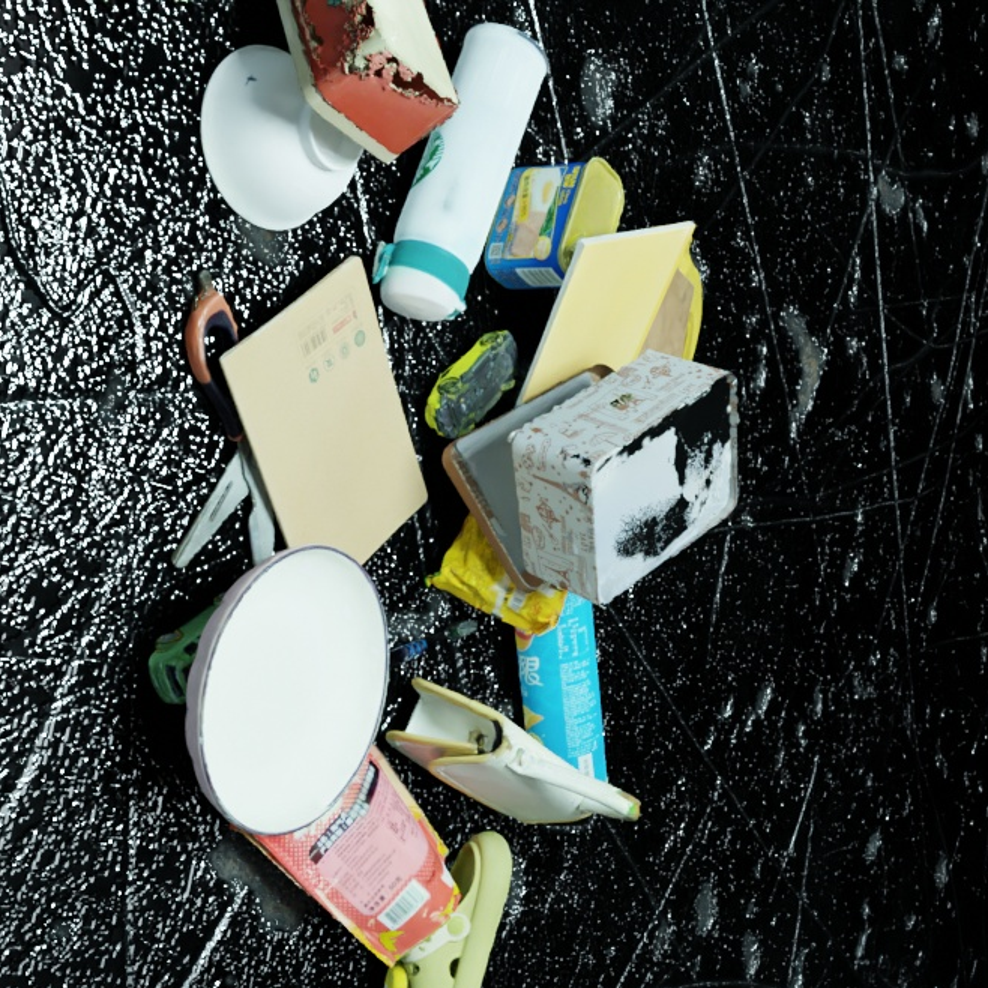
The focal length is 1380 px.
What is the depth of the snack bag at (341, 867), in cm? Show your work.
Endpoints: (248, 834), (459, 898)
Physical size ≈ 16.1 cm
Apparent size = √((459 − 248)² + (898 − 834)²) = 220 px
Distance = focal length × physical size ÷ apparent size = 1380 × 16.1 ÷ 220 = 101.0 cm
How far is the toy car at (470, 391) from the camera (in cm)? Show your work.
Endpoints: (515, 340), (428, 426)
Physical size ≈ 9.6 cm
Apparent size = √((515 − 428)² + (426 − 340)²) = 122 px
Distance = focal length × physical size ÷ apparent size = 1380 × 9.6 ÷ 122 = 108.6 cm
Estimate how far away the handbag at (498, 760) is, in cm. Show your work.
Endpoints: (411, 681), (640, 813)
Physical size ≈ 20.5 cm
Apparent size = √((640 − 411)² + (813 − 681)²) = 264 px
Distance = focal length × physical size ÷ apparent size = 1380 × 20.5 ÷ 264 = 107.2 cm
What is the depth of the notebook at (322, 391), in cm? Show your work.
Endpoints: (289, 305), (365, 562)
Physical size ≈ 18.8 cm
Apparent size = √((365 − 289)² + (562 − 305)²) = 268 px
Distance = focal length × physical size ÷ apparent size = 1380 × 18.8 ÷ 268 = 96.8 cm
